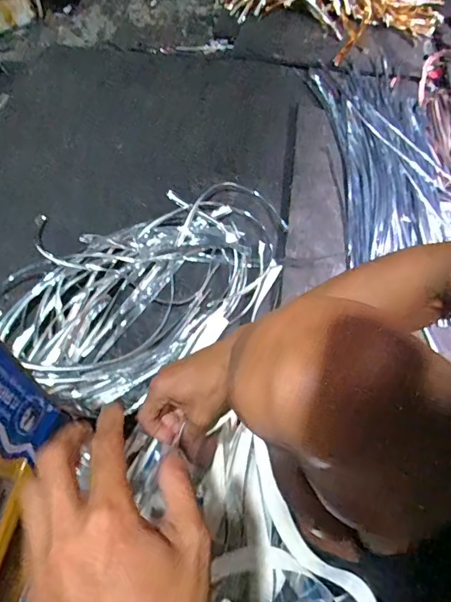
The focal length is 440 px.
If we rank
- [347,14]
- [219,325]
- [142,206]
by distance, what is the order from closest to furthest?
1. [219,325]
2. [142,206]
3. [347,14]

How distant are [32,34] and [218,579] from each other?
3.996 ft

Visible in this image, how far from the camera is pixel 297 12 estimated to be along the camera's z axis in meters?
1.026

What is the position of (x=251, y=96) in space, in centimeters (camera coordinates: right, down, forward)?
(5.8, -44.4, 90.4)

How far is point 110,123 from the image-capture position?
88.6cm

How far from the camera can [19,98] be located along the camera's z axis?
3.029 feet

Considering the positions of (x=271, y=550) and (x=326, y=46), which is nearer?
(x=271, y=550)

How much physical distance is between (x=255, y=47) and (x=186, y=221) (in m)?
0.515

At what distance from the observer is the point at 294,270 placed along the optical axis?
78.6 cm

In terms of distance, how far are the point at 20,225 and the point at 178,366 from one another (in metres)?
0.485

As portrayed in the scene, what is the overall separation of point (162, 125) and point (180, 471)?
76.2 cm

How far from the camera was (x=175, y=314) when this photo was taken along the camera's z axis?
2.458 ft

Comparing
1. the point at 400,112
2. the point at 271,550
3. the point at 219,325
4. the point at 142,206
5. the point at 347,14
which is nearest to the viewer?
the point at 271,550

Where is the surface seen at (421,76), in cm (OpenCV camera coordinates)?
(44.7, -51.0, 96.0)

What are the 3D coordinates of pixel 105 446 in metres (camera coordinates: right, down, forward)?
(-0.070, 0.082, 0.262)

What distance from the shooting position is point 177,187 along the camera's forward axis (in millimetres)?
821

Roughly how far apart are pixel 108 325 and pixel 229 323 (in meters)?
0.205

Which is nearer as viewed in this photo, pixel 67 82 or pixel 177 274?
pixel 177 274

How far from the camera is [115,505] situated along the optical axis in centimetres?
23.0

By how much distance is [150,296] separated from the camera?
0.771 meters

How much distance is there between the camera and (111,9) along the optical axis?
109.7 cm

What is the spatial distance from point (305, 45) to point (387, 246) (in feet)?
1.716
